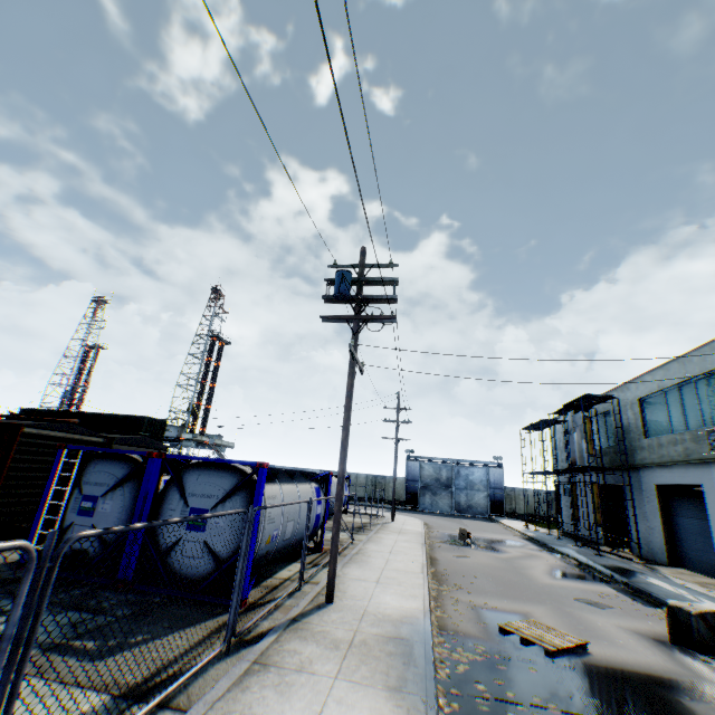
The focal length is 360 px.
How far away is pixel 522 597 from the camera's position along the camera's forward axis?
1115 cm

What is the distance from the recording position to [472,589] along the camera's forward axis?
1149 cm

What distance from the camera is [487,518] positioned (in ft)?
131

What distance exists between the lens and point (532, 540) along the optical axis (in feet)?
81.7

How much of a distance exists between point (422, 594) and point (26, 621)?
9.34 metres

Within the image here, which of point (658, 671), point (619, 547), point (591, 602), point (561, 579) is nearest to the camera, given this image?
point (658, 671)

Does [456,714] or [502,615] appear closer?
[456,714]

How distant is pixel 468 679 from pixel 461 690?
44 cm

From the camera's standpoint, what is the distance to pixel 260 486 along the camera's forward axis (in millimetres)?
8516

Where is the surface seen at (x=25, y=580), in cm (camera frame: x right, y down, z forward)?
(-257, 172, 277)

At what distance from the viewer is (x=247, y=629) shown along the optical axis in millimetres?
6684

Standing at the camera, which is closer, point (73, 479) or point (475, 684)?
point (475, 684)

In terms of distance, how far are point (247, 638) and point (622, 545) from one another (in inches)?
1021

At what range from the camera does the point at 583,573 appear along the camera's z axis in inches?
610

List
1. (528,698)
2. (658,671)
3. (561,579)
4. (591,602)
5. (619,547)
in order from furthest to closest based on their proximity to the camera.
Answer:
(619,547) → (561,579) → (591,602) → (658,671) → (528,698)

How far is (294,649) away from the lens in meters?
6.09

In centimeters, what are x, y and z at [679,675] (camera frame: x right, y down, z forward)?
(624, 615, 692)

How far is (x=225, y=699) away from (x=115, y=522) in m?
6.07

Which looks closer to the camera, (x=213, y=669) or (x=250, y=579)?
(x=213, y=669)

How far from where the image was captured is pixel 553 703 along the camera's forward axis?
219 inches

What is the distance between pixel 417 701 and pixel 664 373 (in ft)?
69.2

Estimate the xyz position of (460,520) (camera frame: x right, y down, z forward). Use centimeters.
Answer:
(1025, 1613, 3547)

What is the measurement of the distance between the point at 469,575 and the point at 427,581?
10.1 feet
